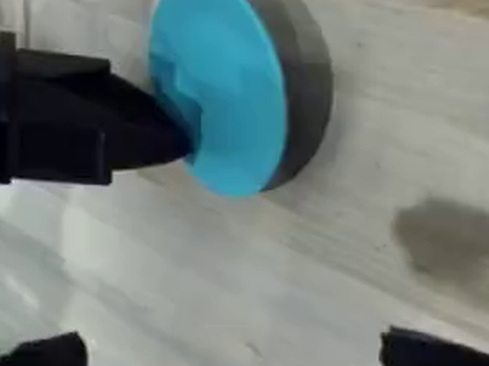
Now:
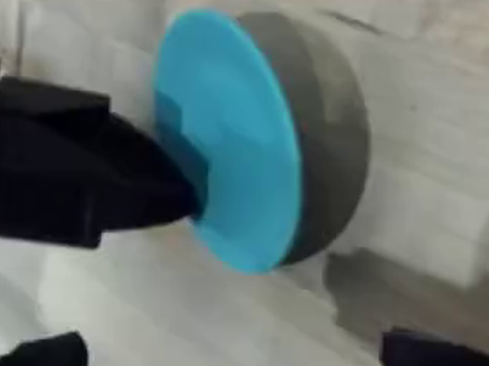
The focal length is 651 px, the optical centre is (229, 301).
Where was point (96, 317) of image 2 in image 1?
[113, 258]
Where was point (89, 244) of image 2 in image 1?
[103, 181]
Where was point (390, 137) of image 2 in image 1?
[344, 71]
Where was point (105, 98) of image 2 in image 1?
[106, 61]
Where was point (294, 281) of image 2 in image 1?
[277, 202]
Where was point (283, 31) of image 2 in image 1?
out of view
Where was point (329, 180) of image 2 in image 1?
[299, 113]
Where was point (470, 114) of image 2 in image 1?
[405, 44]
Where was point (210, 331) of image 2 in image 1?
[212, 257]
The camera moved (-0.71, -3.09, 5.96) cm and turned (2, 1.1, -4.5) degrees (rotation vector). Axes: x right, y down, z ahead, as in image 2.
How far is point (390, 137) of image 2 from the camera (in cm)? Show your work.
In image 1: (344, 71)
Lens distortion: small
Without the rotation = (344, 71) rotated by (-2, -1.1, 4.5) degrees = (346, 106)
Parallax in x = 346 − 390 = -44 px
Pixels from centre = 346 − 229 = 117 px
Depth = (focal length × move right − pixels from centre × move ahead) / parallax = (651 × (-0.71) − 117 × 5.96) / (-44) = (-462.21 − 697.32) / (-44) = -1159.53 / (-44) = 26.4 cm
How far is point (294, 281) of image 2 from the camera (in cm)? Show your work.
In image 1: (277, 202)
Lens distortion: small
Without the rotation = (277, 202) rotated by (-2, -1.1, 4.5) degrees = (271, 229)
Parallax in y = 229 − 281 = -52 px
Pixels from centre = 229 − 301 = -72 px
Depth = (focal length × move down − pixels from centre × move ahead) / parallax = (651 × (-3.09) − (-72) × 5.96) / (-52) = (-2011.59 − (-429.12)) / (-52) = -1582.47 / (-52) = 30.4 cm
